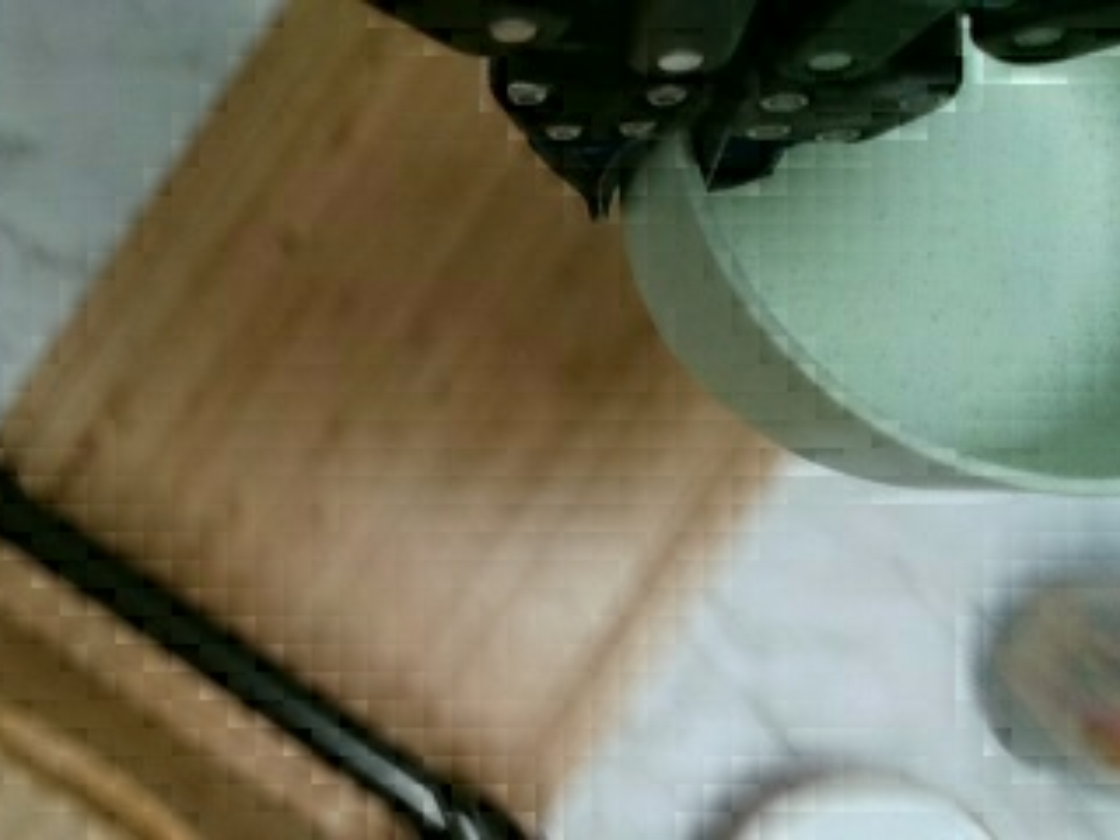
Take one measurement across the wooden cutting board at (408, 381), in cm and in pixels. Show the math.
Physical span ≈ 28.5 cm
Edges: (152, 207), (699, 579)
Apparent span = √((699 - 152)² + (579 - 207)²) = 662 px
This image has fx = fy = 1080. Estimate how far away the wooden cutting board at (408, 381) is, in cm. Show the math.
Depth = focal length · physical span / apparent span = 1080 · 28.5 / 662 = 46.5 cm
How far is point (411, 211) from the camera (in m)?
0.469
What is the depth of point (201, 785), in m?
0.421
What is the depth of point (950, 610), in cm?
46.2
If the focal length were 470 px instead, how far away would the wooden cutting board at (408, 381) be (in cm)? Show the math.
Depth = focal length · physical span / apparent span = 470 · 28.5 / 662 = 20.2 cm
